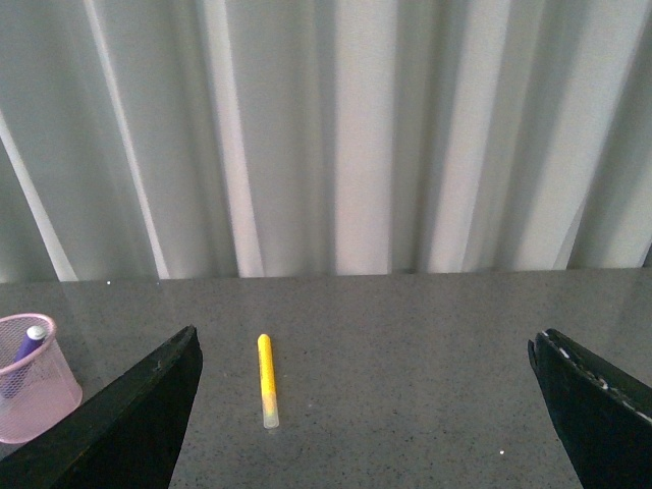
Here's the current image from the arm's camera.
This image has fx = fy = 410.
Suppose the picture is spun 180°: on which side of the purple pen at 35,335 does the yellow pen at 268,386 land, left or right? -> left
A card covers exactly one half of the image, right or left. Which half must it be if the purple pen at 35,335 is showing? -> right
